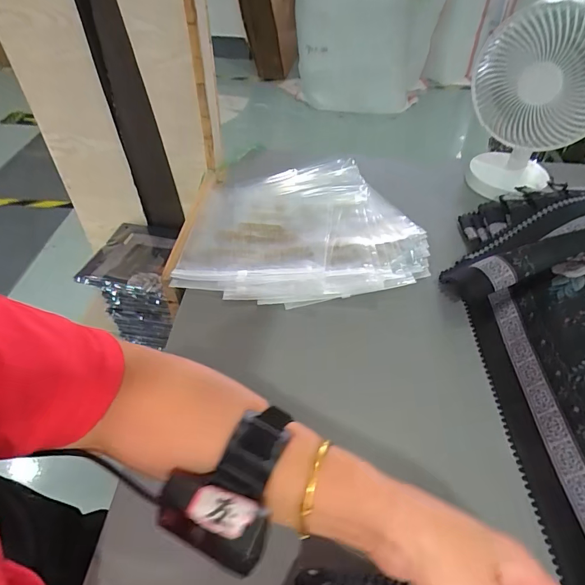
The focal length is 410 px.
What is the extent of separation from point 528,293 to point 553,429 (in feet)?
0.51

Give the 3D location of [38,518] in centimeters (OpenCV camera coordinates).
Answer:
(-23.2, 20.6, 37.3)

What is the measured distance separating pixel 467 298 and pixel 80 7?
62.5 centimetres

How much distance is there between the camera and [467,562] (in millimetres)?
228

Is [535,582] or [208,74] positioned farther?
[208,74]

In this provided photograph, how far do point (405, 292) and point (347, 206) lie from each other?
186 millimetres

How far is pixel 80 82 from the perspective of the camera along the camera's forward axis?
0.63 metres

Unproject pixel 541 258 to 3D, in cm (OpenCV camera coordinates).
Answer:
(28.1, -3.8, 46.1)

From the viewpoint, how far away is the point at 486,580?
0.745 feet

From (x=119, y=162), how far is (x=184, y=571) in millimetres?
652

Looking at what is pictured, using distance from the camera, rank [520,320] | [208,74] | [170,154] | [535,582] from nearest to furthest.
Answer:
[535,582]
[520,320]
[208,74]
[170,154]

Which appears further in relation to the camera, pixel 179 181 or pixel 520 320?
pixel 179 181

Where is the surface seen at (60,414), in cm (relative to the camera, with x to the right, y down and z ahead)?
(-13.9, 7.3, 24.5)

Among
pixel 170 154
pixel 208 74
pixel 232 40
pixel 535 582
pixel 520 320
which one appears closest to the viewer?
pixel 535 582

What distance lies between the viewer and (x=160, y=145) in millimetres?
709

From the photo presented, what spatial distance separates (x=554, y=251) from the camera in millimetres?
455

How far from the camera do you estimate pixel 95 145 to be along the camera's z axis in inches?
27.92

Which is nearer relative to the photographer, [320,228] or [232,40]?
[320,228]

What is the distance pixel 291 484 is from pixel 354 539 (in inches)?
2.06

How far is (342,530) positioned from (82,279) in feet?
2.05

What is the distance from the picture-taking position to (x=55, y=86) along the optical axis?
0.64 metres

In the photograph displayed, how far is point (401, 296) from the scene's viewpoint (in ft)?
1.67

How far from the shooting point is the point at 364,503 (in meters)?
0.25
